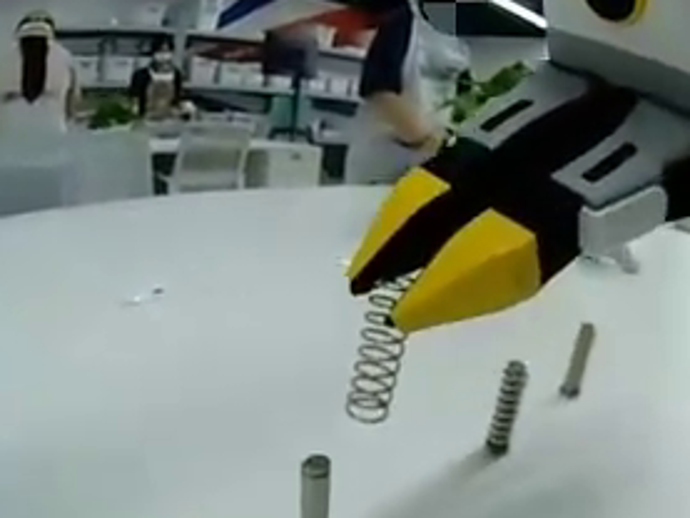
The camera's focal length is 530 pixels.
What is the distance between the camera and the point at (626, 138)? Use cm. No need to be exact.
It's roughly 16 cm from the lens.
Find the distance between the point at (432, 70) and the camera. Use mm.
The camera is 1550 mm from the point at (432, 70).
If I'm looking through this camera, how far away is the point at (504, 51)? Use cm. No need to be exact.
The point at (504, 51) sits about 540 cm away.
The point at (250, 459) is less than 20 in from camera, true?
yes
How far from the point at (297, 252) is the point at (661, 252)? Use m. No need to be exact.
Best guess: 0.91 m.
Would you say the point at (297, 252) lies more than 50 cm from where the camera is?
yes
